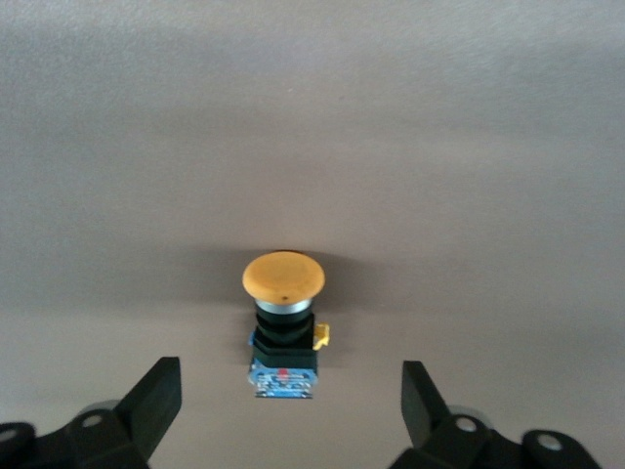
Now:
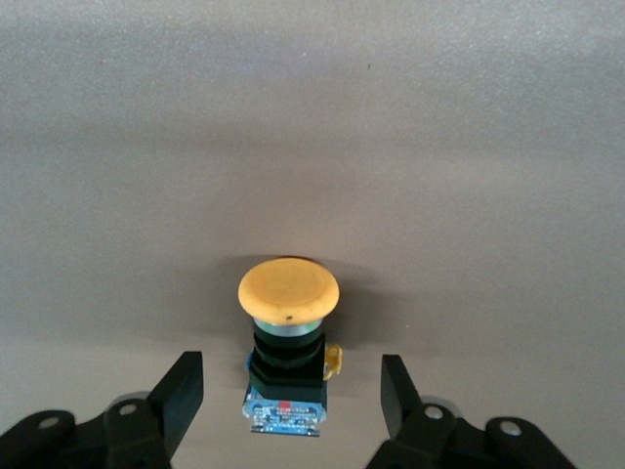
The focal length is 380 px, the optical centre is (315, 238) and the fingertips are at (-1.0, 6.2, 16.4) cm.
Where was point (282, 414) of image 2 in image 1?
[281, 380]
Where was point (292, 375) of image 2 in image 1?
[288, 346]
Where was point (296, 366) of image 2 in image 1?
[291, 339]
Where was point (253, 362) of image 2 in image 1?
[256, 337]
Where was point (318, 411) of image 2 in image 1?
[311, 376]
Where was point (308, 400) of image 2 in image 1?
[302, 367]
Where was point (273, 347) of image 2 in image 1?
[272, 323]
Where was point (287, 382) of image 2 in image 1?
[284, 352]
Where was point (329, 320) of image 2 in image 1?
[318, 296]
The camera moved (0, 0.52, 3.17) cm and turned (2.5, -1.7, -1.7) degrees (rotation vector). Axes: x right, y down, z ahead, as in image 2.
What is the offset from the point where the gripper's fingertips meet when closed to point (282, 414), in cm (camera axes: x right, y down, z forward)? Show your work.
Same point in image 1: (281, 380)
Lens distortion: small, but the parallax is too slight for a reliable depth
Estimated depth ≈ 16.5 cm
Right of the camera = (x − centre x) × depth / focal length = (282 − 315) × 16.5 / 380 = -1.4 cm
Down from the camera = (y − centre y) × depth / focal length = (414 − 238) × 16.5 / 380 = 7.6 cm
Offset = (right, down, depth) − fingertips = (-1.4, 7.6, 16.5) − (-1.0, 6.2, 16.4) = (-0.4, 1.4, 0.1) cm
Between the fingers? maybe
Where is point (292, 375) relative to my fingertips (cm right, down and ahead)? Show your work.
Same point in image 1: (288, 346)
Lens distortion: small
Without the rotation = (288, 346) rotated by (-2.5, 1.7, 1.7) degrees = (296, 363)
Parallax in y = 363 − 375 = -12 px
Pixels from centre = 363 − 238 = 125 px
Depth = (focal length × move down − pixels from centre × move ahead) / parallax = (380 × 0.52 − 125 × 3.17) / (-12) = (197.6 − 396.25) / (-12) = -198.65 / (-12) = 16.6 cm
Right of the camera = (x − centre x) × depth / focal length = (292 − 315) × 16.6 / 380 = -1.0 cm
Down from the camera = (y − centre y) × depth / focal length = (375 − 238) × 16.6 / 380 = 6.0 cm
Offset = (right, down, depth) − fingertips = (-1.0, 6.0, 16.6) − (-1.0, 6.2, 16.4) = (0.0, -0.2, 0.2) cm
Between the fingers? yes
